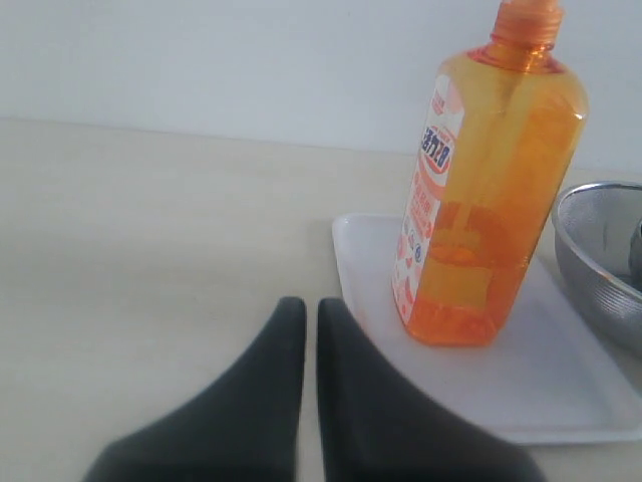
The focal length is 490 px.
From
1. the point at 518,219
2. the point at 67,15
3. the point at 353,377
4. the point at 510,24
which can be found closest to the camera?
the point at 353,377

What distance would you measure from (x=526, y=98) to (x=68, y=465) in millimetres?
315

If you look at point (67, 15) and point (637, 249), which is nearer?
point (637, 249)

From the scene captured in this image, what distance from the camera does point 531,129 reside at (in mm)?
272

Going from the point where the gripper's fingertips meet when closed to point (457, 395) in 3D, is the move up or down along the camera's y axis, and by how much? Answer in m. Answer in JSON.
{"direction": "down", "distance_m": 0.086}

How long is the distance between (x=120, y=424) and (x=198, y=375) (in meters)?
0.053

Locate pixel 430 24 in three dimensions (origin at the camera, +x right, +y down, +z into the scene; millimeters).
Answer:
(131, -226, 581)

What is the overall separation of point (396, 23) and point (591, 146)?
12.62 inches

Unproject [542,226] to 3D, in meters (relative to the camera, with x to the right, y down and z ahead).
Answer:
(0.141, 0.005, 0.315)

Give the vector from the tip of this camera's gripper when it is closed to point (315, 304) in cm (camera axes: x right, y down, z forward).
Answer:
(-0.4, 3.7, 27.3)

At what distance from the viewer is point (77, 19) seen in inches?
22.13

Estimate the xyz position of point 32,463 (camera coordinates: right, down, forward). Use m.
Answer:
(-0.153, 0.131, 0.267)

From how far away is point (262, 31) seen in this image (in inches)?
22.74

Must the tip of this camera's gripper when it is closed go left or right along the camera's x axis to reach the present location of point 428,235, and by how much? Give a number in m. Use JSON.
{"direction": "right", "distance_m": 0.070}

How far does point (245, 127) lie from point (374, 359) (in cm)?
58.1

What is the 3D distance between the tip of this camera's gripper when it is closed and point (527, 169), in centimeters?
21.3

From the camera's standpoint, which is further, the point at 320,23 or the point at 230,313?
the point at 320,23

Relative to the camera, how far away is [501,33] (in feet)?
0.896

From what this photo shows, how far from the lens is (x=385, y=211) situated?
52.7cm

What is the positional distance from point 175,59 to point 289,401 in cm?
58.5

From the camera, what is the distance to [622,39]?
1.957ft

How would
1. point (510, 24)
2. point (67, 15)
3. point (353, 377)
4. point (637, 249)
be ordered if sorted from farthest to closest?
point (67, 15), point (637, 249), point (510, 24), point (353, 377)

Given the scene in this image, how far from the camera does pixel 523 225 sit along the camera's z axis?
0.309 m

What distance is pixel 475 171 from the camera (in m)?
0.288

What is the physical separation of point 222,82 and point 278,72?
0.070 meters

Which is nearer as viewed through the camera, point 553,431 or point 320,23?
point 553,431

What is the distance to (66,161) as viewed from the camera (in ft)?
1.787
